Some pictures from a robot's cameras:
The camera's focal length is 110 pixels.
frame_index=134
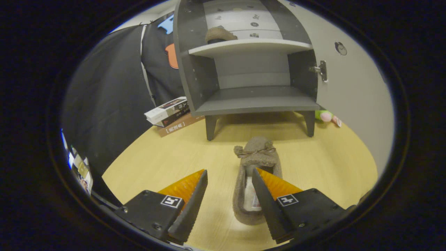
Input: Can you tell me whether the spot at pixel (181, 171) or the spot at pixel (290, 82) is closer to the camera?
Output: the spot at pixel (181, 171)
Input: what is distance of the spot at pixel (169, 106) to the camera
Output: 490 mm
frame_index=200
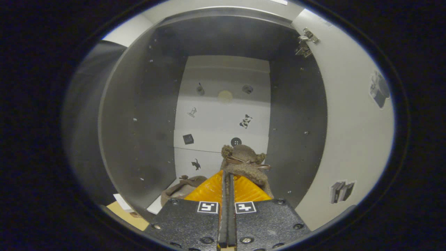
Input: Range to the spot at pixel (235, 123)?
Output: 381 mm
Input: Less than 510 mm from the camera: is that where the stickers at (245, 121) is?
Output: yep
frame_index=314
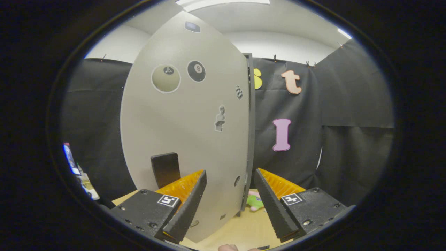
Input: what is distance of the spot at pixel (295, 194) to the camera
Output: 68 mm
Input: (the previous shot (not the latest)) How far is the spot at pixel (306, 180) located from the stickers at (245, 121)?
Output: 284 mm
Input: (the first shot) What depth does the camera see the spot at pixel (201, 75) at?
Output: 358 mm
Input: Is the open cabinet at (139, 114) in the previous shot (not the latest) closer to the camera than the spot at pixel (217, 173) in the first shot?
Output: yep
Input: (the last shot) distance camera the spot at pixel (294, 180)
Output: 806 mm
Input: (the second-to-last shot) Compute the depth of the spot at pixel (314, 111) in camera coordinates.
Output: 162 mm
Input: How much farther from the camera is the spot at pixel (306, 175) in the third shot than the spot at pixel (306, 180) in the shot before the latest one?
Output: 616 mm
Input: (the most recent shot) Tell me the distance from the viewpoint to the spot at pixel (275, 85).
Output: 856 mm
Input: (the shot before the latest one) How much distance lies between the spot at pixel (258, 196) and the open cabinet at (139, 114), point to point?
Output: 268 mm
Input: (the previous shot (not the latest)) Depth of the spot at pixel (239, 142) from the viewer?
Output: 381 mm
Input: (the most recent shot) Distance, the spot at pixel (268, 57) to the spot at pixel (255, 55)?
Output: 137 mm
